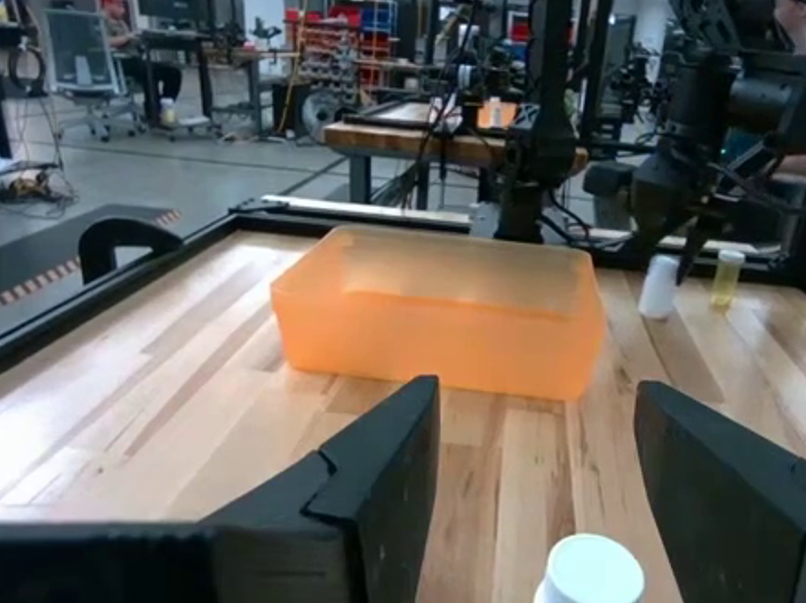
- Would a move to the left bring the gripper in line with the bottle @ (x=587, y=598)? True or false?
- False.
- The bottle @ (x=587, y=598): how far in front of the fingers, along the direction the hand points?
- 0.065 m more.
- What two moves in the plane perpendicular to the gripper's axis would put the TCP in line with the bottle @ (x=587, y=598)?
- Go 0.023 m to the right and 0.113 m down.
